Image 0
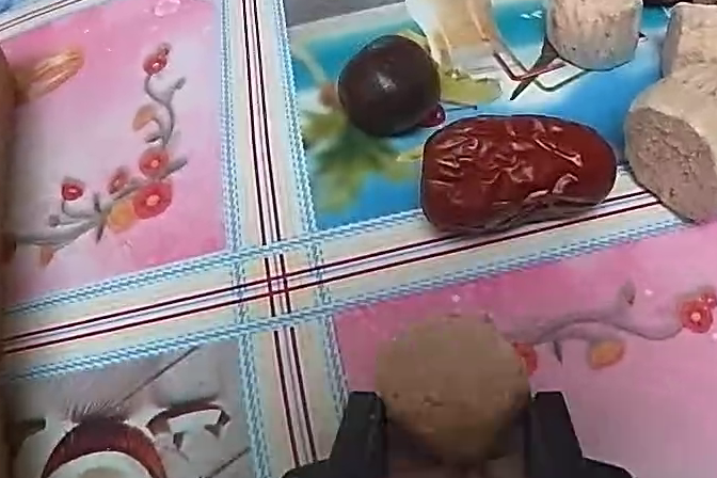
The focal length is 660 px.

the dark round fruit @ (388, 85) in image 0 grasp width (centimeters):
2.7
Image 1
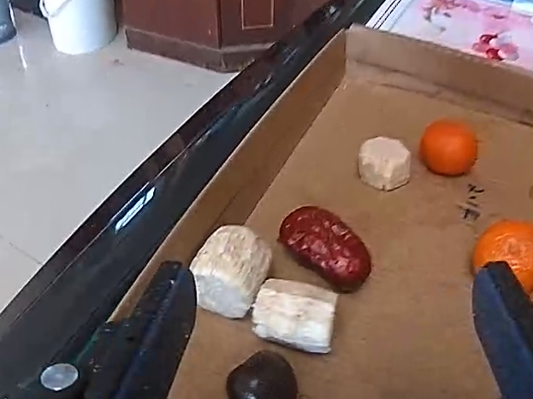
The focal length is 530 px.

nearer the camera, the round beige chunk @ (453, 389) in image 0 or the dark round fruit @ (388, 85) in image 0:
round beige chunk
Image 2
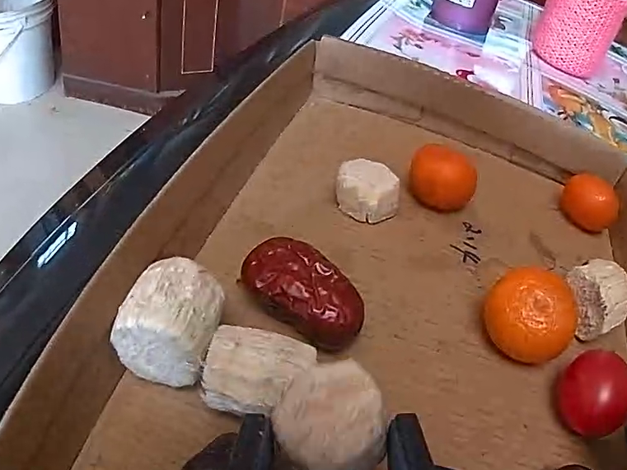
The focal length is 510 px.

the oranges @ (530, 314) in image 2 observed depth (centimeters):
16.7
